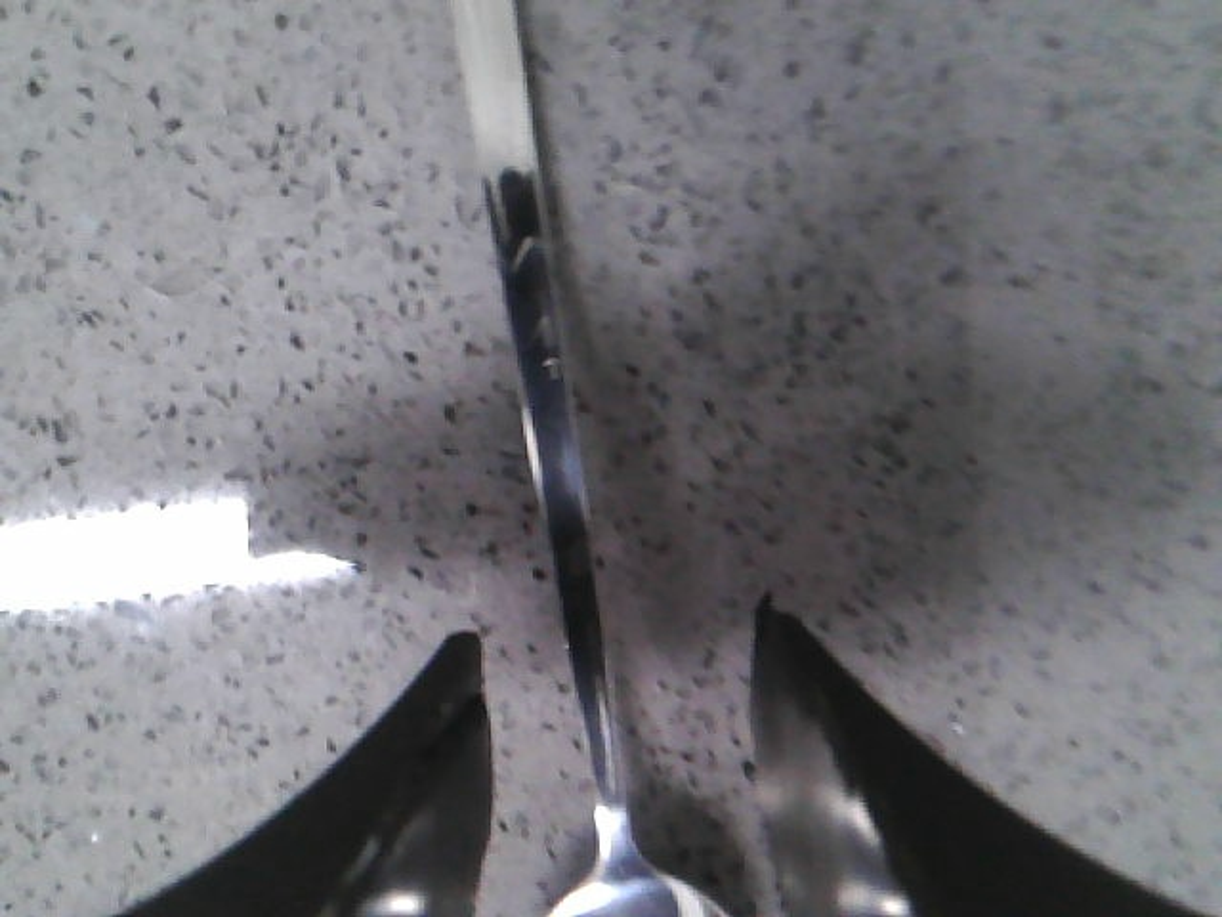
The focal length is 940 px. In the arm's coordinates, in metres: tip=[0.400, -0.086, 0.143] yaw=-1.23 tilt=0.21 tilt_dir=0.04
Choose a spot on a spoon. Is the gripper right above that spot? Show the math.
Spoon: at (621, 887)
Where the gripper would land: (613, 606)
Error right in the picture: about 0.000 m
Error up in the picture: about -0.047 m
Picture right, in the arm's axes = (cos(yaw), sin(yaw)) = (cos(-1.23), sin(-1.23)) = (0.334, -0.942)
Picture up, in the arm's axes = (-sin(yaw), cos(yaw)) = (0.942, 0.334)
Move = error right * picture right + error up * picture up = 0.000 * (0.334, -0.942) + (-0.047) * (0.942, 0.334) = (-0.044, -0.016) m
Goal = tip + move = (0.400, -0.086) + (-0.044, -0.016) = (0.356, -0.102) m
Length of the move = sqrt((-0.044)^2 + (-0.016)^2) = 0.047 m
Lined up (within 0.02 m)? 0.047 >= 0.02, so no
